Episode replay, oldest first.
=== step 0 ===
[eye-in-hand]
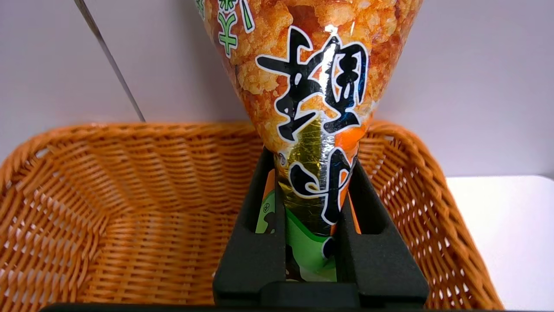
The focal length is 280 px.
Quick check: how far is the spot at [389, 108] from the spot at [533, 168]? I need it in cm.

20.3

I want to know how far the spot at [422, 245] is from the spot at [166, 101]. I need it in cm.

19.9

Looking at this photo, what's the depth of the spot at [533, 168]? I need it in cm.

29.2

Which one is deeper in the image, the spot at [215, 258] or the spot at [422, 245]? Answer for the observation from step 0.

spot at [215, 258]

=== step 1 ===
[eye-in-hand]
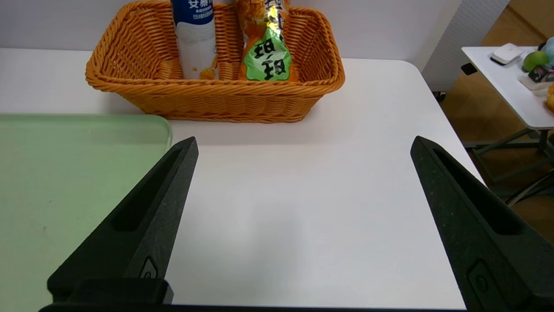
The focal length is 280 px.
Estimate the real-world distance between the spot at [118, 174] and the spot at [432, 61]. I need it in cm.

156.1

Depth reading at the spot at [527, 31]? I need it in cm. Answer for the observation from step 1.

233.4

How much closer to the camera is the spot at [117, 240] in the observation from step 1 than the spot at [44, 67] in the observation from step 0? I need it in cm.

10.5

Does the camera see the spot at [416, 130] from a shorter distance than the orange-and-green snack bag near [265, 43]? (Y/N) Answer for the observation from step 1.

N

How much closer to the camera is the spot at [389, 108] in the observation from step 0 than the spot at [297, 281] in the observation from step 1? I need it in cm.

5.2

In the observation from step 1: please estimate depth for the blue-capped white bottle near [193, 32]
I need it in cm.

33.0

